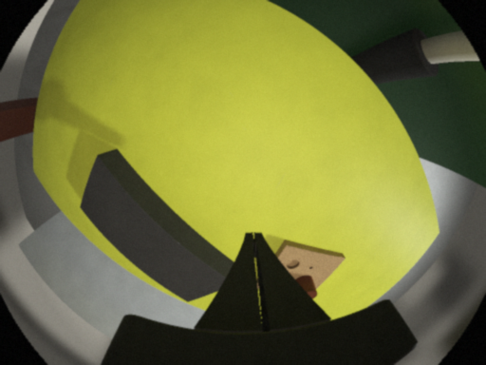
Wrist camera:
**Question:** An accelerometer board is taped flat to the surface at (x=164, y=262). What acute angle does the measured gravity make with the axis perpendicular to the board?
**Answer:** ~0°

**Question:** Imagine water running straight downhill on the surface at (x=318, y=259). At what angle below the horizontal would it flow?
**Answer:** ~0°

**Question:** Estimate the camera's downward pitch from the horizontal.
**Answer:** ~70°

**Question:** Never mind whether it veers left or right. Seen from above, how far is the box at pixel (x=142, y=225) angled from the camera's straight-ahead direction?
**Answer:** ~46°

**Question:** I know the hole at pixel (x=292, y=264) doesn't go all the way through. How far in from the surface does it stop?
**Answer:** ~0.2 in

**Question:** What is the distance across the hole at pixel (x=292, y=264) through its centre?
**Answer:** ~0.8 in

